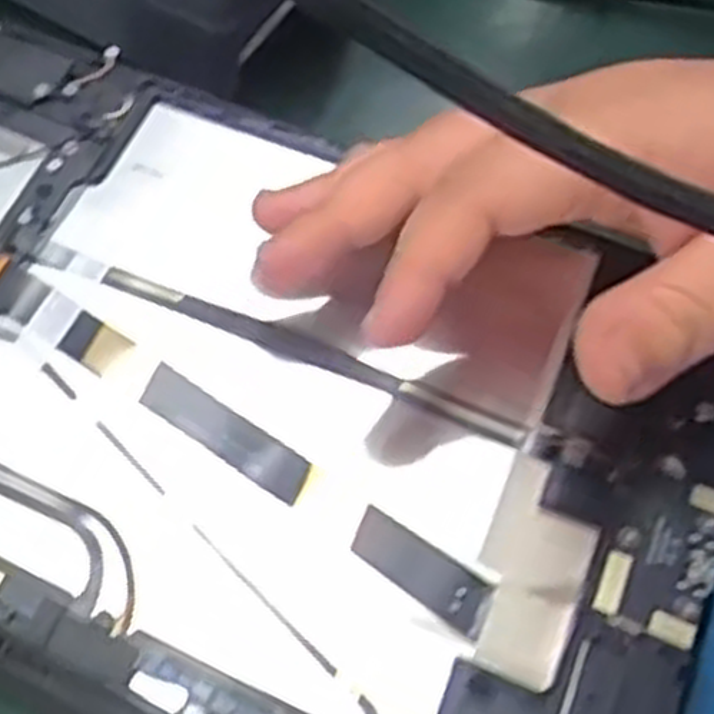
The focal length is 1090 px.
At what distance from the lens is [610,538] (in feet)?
0.819

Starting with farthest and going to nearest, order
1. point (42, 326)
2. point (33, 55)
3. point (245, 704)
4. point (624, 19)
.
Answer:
1. point (624, 19)
2. point (33, 55)
3. point (42, 326)
4. point (245, 704)

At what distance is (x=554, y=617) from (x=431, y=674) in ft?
0.095

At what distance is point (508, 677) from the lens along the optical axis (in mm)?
237

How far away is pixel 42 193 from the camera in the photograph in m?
0.284

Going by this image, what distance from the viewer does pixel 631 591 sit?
245mm

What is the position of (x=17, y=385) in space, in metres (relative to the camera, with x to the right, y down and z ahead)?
(-0.083, 0.007, 0.262)

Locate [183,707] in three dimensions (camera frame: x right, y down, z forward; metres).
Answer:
(-0.036, 0.072, 0.231)

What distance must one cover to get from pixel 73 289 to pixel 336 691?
0.116 metres

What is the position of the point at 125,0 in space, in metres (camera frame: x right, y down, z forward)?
(-0.088, -0.136, 0.398)

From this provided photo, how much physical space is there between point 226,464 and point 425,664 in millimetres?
61

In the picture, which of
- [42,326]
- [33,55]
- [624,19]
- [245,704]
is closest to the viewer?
[245,704]

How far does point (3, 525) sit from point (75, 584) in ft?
0.072

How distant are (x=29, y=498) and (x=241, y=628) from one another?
0.187 feet

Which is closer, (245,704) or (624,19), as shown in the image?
(245,704)

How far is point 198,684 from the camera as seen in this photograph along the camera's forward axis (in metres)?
0.233

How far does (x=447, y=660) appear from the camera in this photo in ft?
0.784

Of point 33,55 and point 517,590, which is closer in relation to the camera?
point 517,590

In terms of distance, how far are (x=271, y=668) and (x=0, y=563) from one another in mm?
64

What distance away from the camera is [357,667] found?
0.238 meters

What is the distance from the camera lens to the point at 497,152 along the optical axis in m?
0.223

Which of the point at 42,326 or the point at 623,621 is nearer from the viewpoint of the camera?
the point at 623,621

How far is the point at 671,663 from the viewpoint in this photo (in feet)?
0.784
